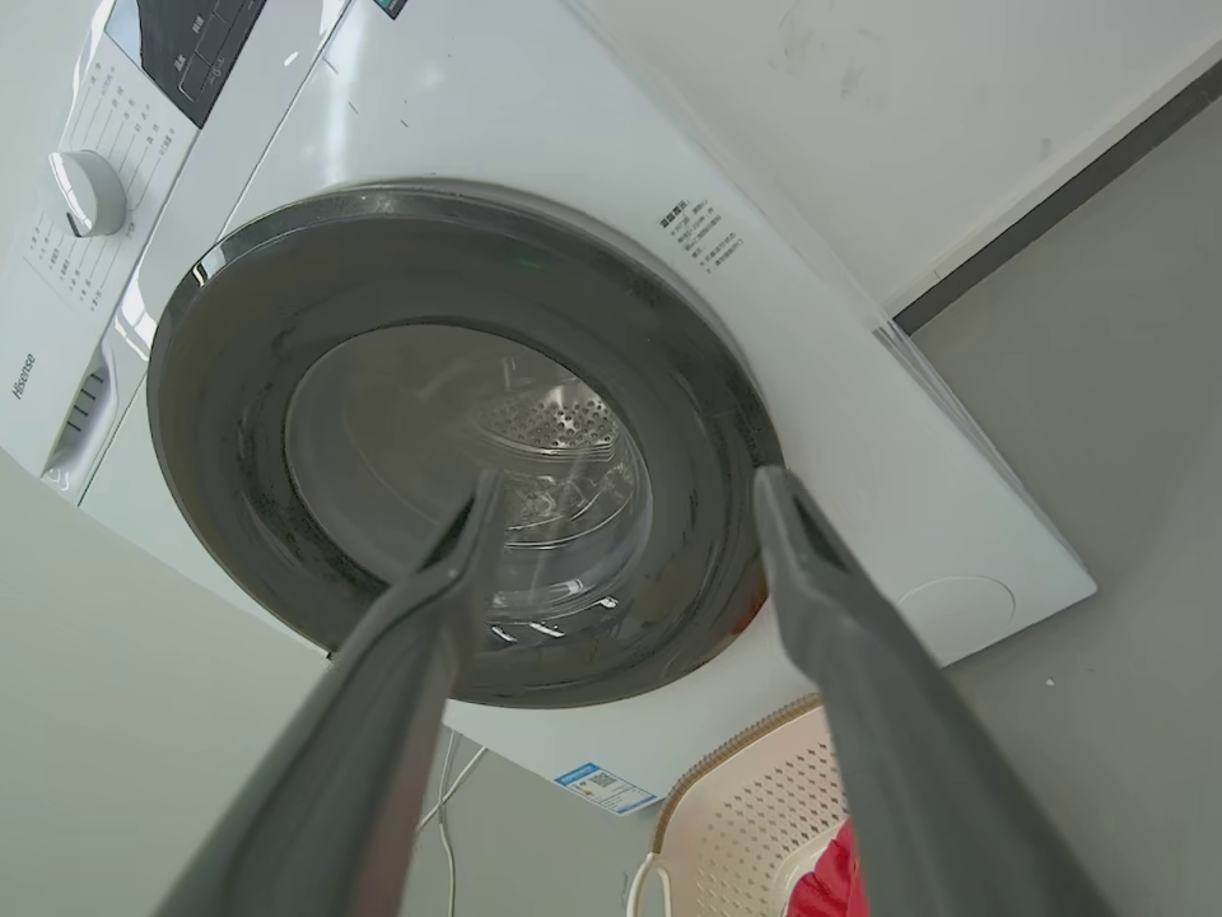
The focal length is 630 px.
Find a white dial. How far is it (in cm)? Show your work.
Pixel: (88, 192)
Edge pixels: (84, 150), (92, 235)
Apparent size = sqrt((92 - 84)^2 + (235 - 150)^2) = 85 px
True size ≈ 5.3 cm
Depth = focal length * true size / apparent size = 630 * 5.3 / 85 = 39.3 cm
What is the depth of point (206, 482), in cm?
49.5
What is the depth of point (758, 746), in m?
0.58
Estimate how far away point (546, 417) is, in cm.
52.9
